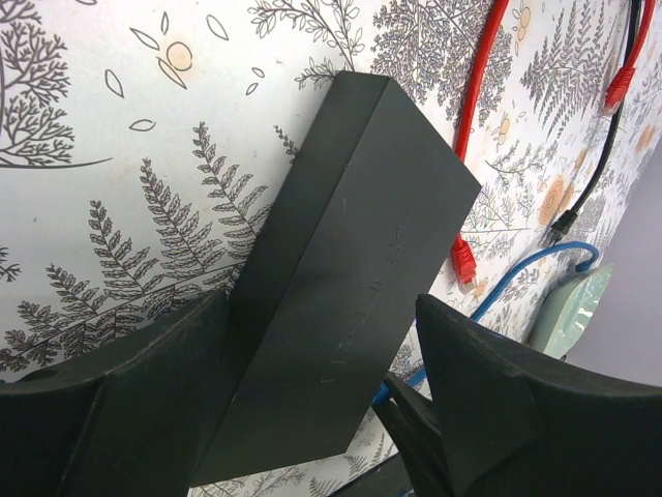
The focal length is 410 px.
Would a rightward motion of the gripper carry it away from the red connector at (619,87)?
Nope
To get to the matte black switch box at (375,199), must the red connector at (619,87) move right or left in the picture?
Left
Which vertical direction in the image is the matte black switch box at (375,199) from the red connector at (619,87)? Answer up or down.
Down
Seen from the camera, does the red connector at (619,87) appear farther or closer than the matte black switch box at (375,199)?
Farther
